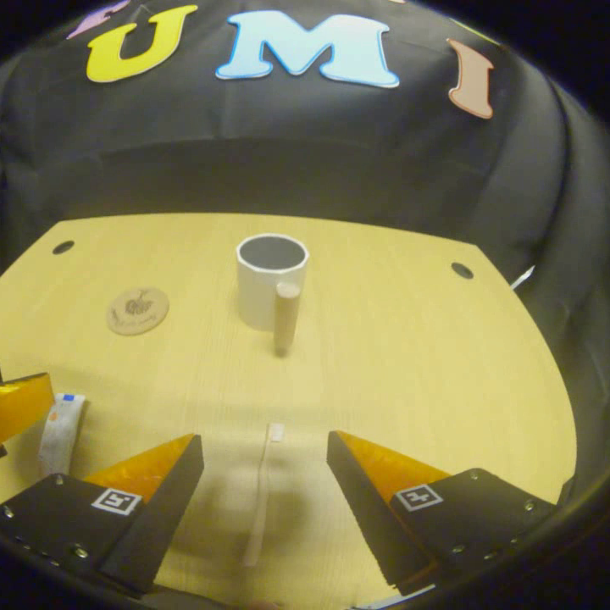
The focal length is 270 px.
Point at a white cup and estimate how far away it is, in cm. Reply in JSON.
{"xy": [271, 255], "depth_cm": 34.2}
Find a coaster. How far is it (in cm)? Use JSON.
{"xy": [135, 310], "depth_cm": 35.9}
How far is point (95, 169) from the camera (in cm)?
48.3
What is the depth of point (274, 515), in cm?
18.4
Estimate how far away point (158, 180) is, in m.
0.52
